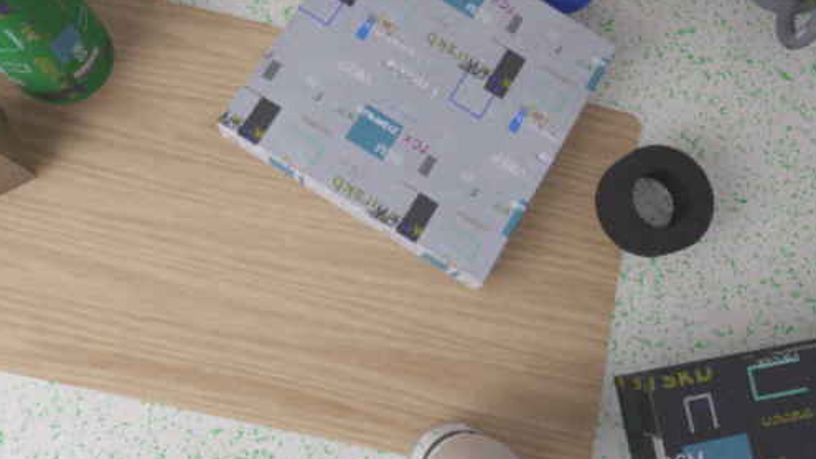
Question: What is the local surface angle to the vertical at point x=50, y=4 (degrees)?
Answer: 0°

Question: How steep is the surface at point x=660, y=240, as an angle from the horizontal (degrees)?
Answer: 0°

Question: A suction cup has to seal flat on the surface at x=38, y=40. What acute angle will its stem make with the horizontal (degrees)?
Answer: 0°

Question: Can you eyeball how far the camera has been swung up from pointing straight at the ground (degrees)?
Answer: 12°

